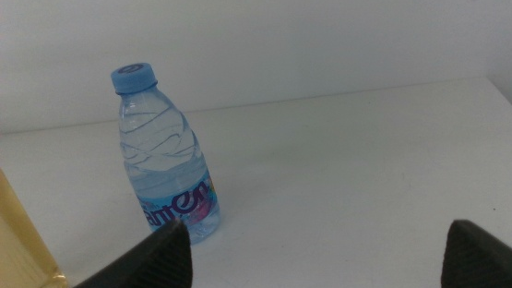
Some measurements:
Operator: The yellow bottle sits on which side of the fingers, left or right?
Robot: Left.
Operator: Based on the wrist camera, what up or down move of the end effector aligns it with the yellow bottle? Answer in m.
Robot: Down by 0.153 meters.
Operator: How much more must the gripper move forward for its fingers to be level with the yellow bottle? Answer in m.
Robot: 0.176 meters.
